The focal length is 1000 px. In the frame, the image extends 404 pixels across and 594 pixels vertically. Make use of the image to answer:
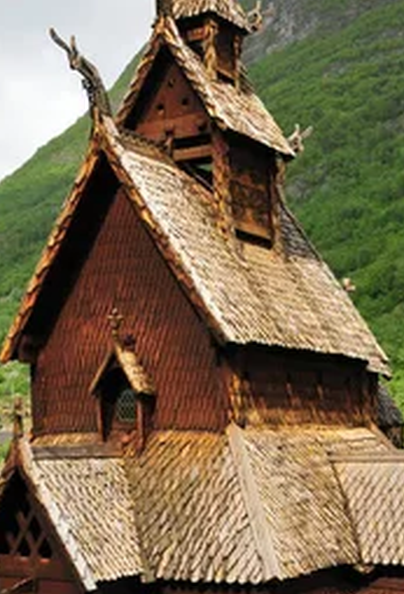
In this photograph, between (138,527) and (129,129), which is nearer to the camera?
(138,527)

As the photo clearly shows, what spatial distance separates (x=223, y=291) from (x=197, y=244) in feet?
4.08

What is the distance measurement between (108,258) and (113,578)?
7105 millimetres

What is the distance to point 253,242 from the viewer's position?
24064 mm

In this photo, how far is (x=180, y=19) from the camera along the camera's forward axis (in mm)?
24336

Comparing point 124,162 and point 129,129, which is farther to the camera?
point 129,129

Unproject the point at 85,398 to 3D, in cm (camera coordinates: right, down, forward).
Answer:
(-250, 218, 2126)

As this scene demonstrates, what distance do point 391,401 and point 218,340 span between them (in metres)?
12.8

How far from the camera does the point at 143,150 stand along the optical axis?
21854mm

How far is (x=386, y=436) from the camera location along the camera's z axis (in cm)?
2788

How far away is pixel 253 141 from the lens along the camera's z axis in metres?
23.6

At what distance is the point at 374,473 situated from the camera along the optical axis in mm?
21495

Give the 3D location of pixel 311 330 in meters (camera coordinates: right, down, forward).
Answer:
(2.48, 0.77, 22.61)

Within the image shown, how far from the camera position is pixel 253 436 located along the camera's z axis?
19.5 m

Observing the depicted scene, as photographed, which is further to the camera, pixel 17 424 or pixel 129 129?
pixel 129 129

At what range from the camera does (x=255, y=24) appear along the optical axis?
25867mm

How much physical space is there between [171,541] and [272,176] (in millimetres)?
10269

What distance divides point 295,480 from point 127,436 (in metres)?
3.55

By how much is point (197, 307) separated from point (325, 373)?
5.45 m

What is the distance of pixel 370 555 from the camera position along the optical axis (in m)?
20.0

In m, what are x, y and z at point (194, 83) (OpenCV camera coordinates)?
(-0.16, -4.71, 22.62)
